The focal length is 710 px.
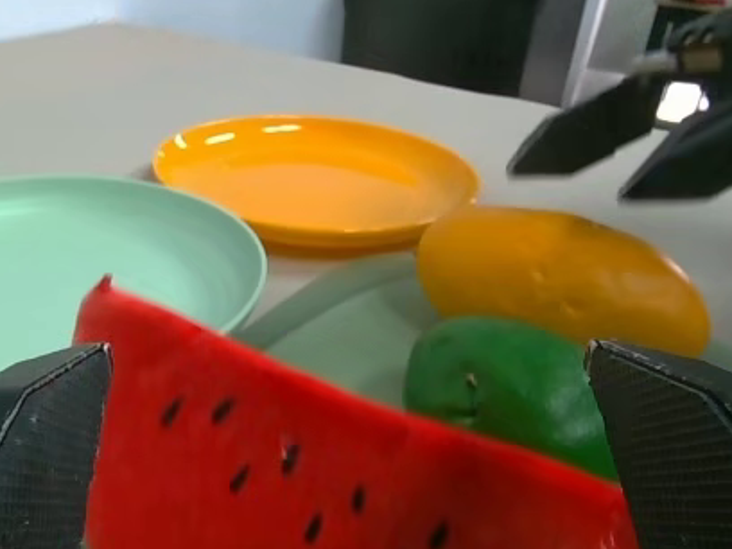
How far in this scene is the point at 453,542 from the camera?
122 mm

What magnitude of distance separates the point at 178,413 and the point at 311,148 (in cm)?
37.1

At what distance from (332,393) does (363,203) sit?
0.967 ft

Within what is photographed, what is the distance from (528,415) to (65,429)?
0.140 metres

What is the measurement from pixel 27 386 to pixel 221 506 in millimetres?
76

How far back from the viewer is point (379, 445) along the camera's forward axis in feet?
0.420

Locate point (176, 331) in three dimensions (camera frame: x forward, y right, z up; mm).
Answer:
(148, -40, -12)

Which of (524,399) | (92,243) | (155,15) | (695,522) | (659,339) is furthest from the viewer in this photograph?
(155,15)

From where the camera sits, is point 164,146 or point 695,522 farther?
point 164,146

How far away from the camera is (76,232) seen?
34.8 centimetres

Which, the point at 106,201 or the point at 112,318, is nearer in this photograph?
the point at 112,318

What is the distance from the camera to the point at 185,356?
0.145m

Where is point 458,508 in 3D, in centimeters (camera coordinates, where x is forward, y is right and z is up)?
(12.1, 1.6, -4.0)

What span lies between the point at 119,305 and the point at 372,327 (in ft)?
0.530

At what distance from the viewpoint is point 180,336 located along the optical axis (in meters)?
0.147

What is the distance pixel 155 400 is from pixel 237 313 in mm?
131

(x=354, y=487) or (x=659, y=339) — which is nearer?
(x=354, y=487)

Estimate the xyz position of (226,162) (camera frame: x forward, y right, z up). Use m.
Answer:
(0.456, -0.090, 0.073)

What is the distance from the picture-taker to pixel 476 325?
8.68 inches

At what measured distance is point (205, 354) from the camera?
0.472ft

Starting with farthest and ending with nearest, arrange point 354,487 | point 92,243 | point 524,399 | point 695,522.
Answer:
point 92,243, point 524,399, point 354,487, point 695,522

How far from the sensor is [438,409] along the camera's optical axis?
0.205 metres

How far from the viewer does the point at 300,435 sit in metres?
0.135
